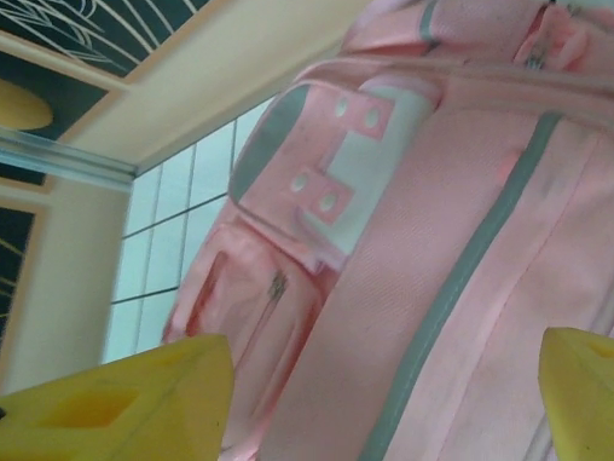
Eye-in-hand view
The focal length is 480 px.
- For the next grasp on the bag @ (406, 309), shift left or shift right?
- Right.
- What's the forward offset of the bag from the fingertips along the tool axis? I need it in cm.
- 11.1 centimeters.
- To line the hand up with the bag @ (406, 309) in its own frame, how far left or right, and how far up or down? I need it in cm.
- 1.4 centimeters right and 8.6 centimeters down.
